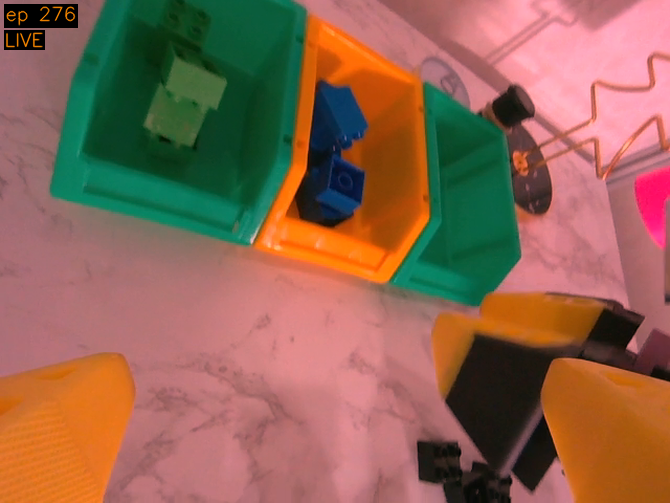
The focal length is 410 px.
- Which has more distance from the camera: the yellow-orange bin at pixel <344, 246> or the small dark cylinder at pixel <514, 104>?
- The small dark cylinder
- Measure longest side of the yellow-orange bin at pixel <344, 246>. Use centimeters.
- About 18.3 centimetres
